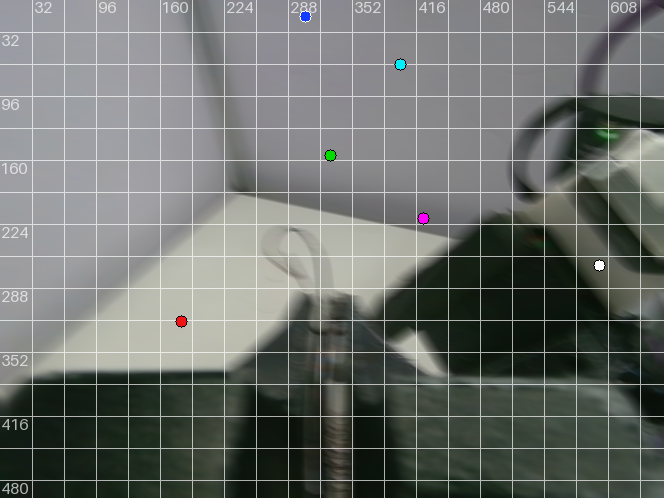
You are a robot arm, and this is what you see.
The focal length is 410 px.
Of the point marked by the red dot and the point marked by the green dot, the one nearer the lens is the point marked by the red dot.
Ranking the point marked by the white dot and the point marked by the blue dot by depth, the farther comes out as the point marked by the blue dot.
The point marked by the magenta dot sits 834mm from the camera.
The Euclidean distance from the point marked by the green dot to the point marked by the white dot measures 725mm.
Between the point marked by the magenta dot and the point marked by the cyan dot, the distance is 302mm.
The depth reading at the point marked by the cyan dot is 663mm.
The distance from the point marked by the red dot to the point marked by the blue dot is 557mm.
